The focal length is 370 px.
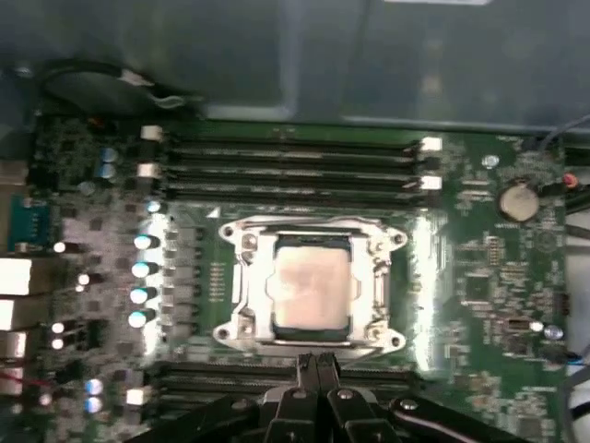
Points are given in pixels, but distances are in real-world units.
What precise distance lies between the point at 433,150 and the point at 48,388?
0.237m

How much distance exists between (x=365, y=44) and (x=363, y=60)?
11 mm

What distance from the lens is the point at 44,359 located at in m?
0.197

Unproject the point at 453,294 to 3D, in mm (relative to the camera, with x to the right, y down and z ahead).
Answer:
(88, 38, 201)

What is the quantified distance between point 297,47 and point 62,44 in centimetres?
9.1

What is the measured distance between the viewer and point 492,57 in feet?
0.445

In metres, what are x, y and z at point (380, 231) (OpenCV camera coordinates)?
(0.048, 0.003, 0.200)

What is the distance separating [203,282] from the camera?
20.1 centimetres

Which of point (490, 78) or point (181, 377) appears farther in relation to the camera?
point (181, 377)

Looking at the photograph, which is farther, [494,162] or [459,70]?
[494,162]

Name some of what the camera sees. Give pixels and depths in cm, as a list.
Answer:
- green motherboard (480,277): 20.2 cm
- cpu (311,284): 19.3 cm

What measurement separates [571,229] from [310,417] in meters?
0.208

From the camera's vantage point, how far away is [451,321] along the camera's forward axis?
0.200 meters

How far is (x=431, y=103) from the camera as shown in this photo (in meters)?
0.179

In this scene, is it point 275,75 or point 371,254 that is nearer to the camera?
point 275,75

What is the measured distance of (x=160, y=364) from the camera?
0.192 metres

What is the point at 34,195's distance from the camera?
0.202 metres

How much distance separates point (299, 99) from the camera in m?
0.181
